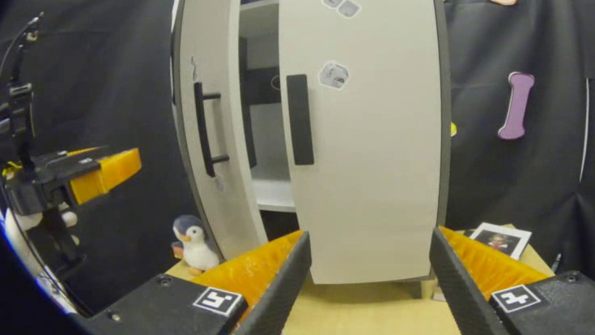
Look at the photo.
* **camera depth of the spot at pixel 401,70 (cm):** 34.3
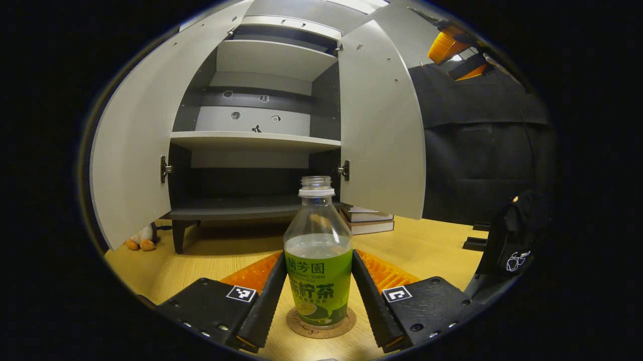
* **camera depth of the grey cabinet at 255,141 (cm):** 36.6
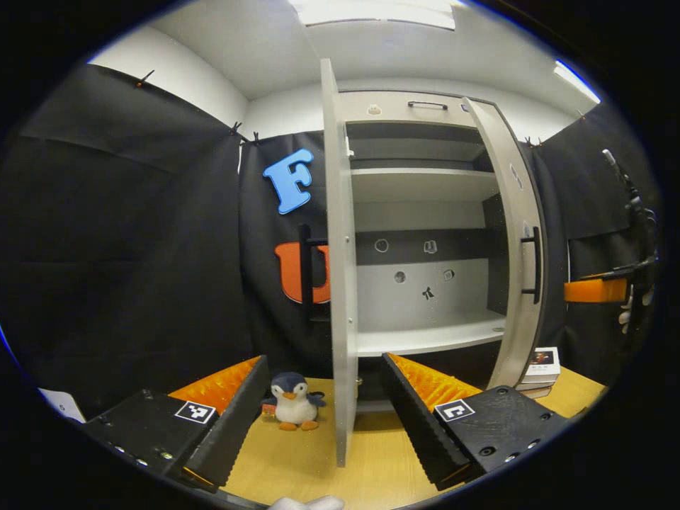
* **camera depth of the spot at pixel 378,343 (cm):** 48.3
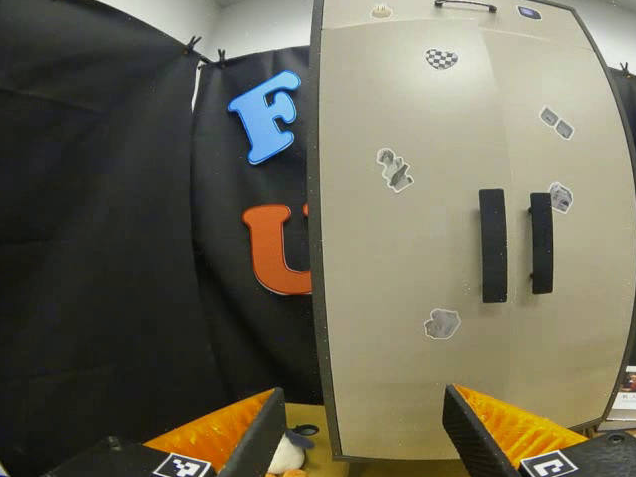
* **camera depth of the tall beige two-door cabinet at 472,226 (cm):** 34.4
